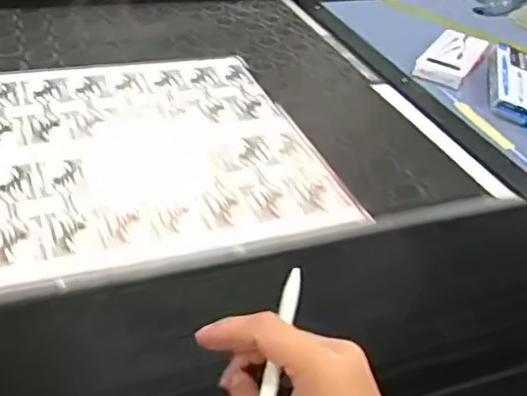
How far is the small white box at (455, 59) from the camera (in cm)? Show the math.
Endpoints: (412, 75), (488, 43)
Physical size ≈ 13.0 cm
Apparent size = √((488 − 412)² + (75 − 43)²) = 82 px
Focal length ≈ 580 px
Depth = focal length × physical size / apparent size = 580 × 13.0 / 82 = 92.0 cm
